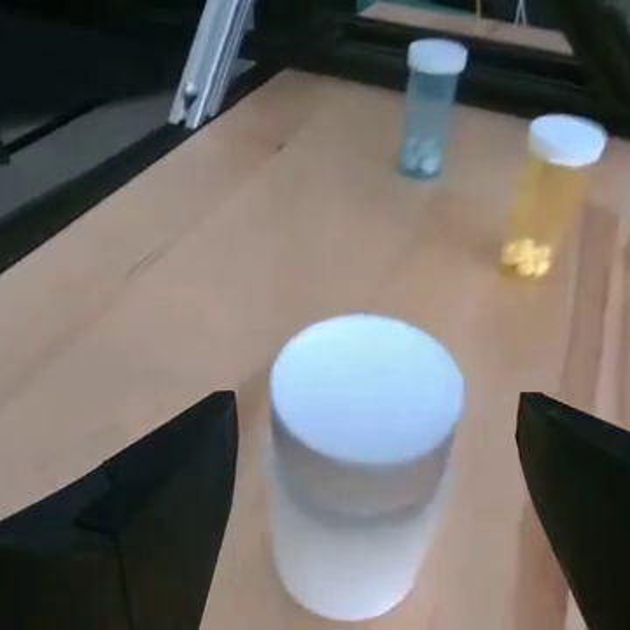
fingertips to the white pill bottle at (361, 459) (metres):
0.02
